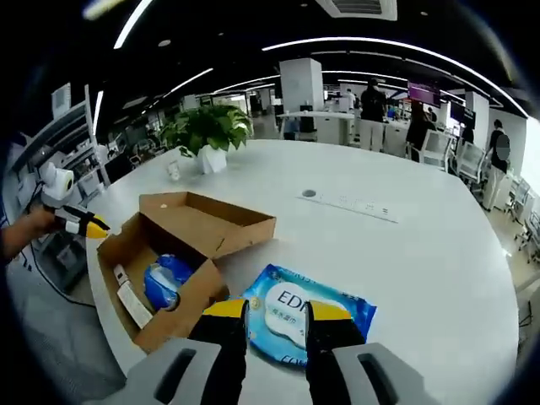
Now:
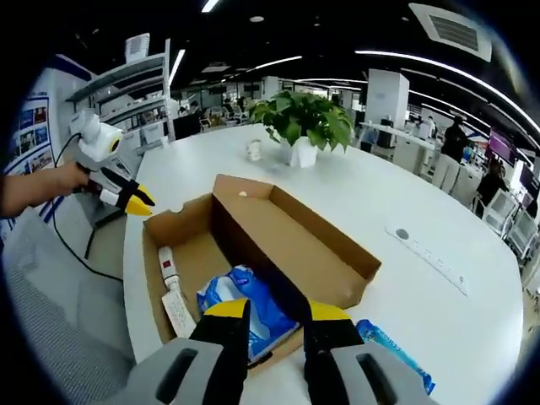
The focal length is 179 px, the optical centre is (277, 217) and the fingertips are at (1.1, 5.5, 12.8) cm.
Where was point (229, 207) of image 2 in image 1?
[153, 218]
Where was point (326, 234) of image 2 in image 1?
[229, 213]
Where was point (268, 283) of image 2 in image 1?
[185, 258]
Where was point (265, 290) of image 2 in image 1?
[182, 262]
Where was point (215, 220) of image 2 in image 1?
[149, 234]
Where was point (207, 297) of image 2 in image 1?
[146, 279]
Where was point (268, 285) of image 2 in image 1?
[185, 259]
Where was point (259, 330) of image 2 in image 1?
[174, 285]
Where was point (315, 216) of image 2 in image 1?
[221, 203]
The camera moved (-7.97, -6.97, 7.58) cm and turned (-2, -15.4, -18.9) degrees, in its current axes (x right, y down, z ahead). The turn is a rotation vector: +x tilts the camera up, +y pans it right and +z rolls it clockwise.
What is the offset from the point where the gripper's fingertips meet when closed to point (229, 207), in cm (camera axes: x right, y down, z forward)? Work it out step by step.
In image 1: (153, 218)
Lens distortion: too large to triangulate
Depth ≈ 29.7 cm
Right of the camera ≈ -8.2 cm
Down from the camera ≈ -1.8 cm
Offset = (right, down, depth) - fingertips = (-8.2, -1.8, 29.7) - (1.1, 5.5, 12.8) = (-9.3, -7.3, 16.9) cm
Between the fingers? no
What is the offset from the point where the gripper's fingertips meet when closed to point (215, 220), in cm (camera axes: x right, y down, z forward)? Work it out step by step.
In image 1: (149, 234)
Lens distortion: too large to triangulate
Depth ≈ 34.9 cm
Right of the camera ≈ -12.6 cm
Down from the camera ≈ 0.6 cm
Offset = (right, down, depth) - fingertips = (-12.6, 0.6, 34.9) - (1.1, 5.5, 12.8) = (-13.7, -4.9, 22.1) cm
Between the fingers? no
